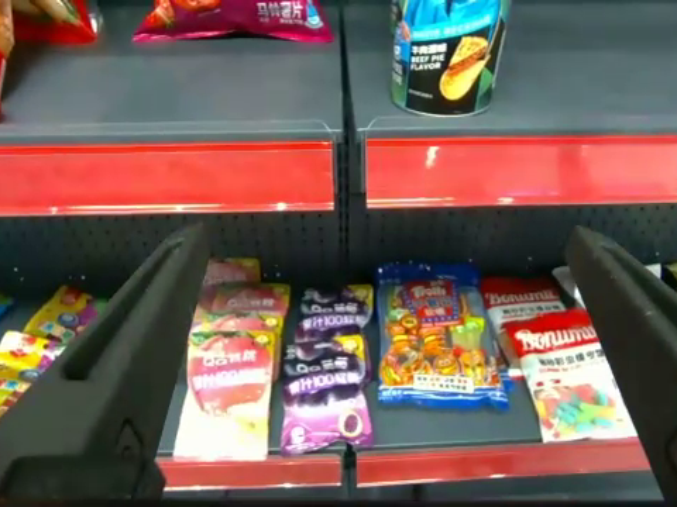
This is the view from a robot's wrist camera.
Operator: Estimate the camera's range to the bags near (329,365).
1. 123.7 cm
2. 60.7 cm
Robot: 2
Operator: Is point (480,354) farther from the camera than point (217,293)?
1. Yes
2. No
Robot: 2
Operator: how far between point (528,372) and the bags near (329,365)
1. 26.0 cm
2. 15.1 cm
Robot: 1
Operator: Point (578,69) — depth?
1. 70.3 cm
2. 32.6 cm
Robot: 2
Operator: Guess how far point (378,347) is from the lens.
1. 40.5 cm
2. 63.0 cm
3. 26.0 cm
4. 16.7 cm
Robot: 2
